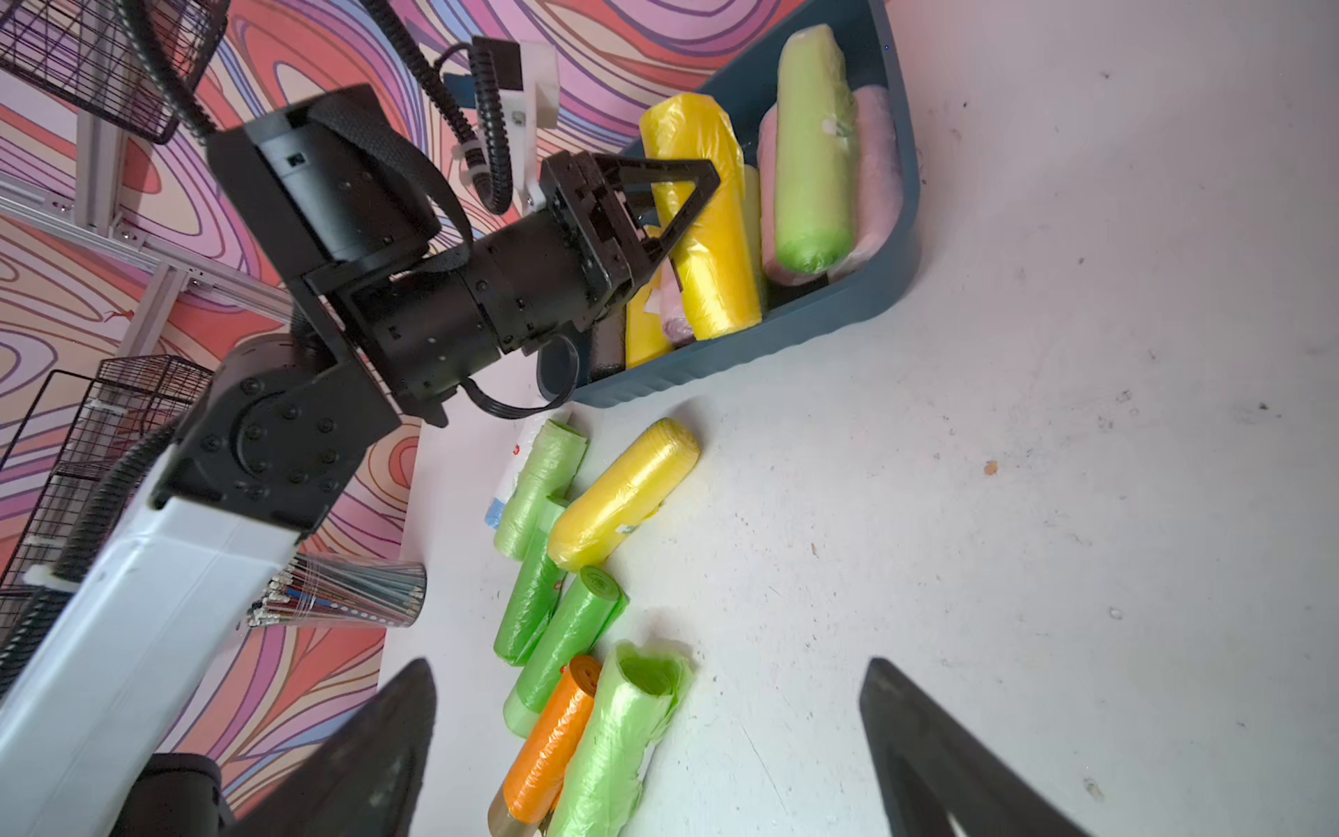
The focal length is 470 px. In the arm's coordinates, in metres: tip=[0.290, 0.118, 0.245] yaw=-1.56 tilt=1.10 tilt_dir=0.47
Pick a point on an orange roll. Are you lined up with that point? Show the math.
Orange roll: pixel (532, 786)
Where the gripper would land if it went straight down: (933, 677)
Offset right in the image ≈ -0.297 m
Offset up in the image ≈ -0.076 m
Image right, in the arm's axes = (cos(yaw), sin(yaw)) = (cos(-1.56), sin(-1.56)) = (0.011, -1.000)
Image up, in the arm's axes = (-sin(yaw), cos(yaw)) = (1.000, 0.011)
Move = offset right × image right + offset up × image up = -0.297 × (0.011, -1.000) + (-0.076) × (1.000, 0.011) = (-0.079, 0.296) m
Target = tip + move = (0.290, 0.118) + (-0.079, 0.296) = (0.211, 0.414) m
Length of the move = √((-0.079)² + 0.296²) = 0.306 m
Lined up (within 0.02 m)? 0.306 ≥ 0.02, so no
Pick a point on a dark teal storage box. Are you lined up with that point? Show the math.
Dark teal storage box: pixel (830, 306)
Where the gripper would land if it went straight down: (933, 677)
Offset right in the image ≈ 0.003 m
Offset up in the image ≈ 0.191 m
Image right, in the arm's axes = (cos(yaw), sin(yaw)) = (cos(-1.56), sin(-1.56)) = (0.011, -1.000)
Image up, in the arm's axes = (-sin(yaw), cos(yaw)) = (1.000, 0.011)
Move = offset right × image right + offset up × image up = 0.003 × (0.011, -1.000) + 0.191 × (1.000, 0.011) = (0.191, -0.001) m
Target = tip + move = (0.290, 0.118) + (0.191, -0.001) = (0.481, 0.117) m
Length of the move = √(0.191² + (-0.001)²) = 0.191 m
Lined up (within 0.02 m)? 0.191 ≥ 0.02, so no
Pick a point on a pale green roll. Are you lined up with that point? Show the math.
Pale green roll: pixel (816, 106)
Where the gripper would land if it went straight down: (933, 677)
Offset right in the image ≈ 0.027 m (measured in the arm's xy plane; from this camera angle, the point appears left of the landing spot)
Offset up in the image ≈ 0.306 m
Image right, in the arm's axes = (cos(yaw), sin(yaw)) = (cos(-1.56), sin(-1.56)) = (0.011, -1.000)
Image up, in the arm's axes = (-sin(yaw), cos(yaw)) = (1.000, 0.011)
Move = offset right × image right + offset up × image up = 0.027 × (0.011, -1.000) + 0.306 × (1.000, 0.011) = (0.306, -0.024) m
Target = tip + move = (0.290, 0.118) + (0.306, -0.024) = (0.596, 0.094) m
Length of the move = √(0.306² + (-0.024)²) = 0.307 m
Lined up (within 0.02 m)? 0.307 ≥ 0.02, so no
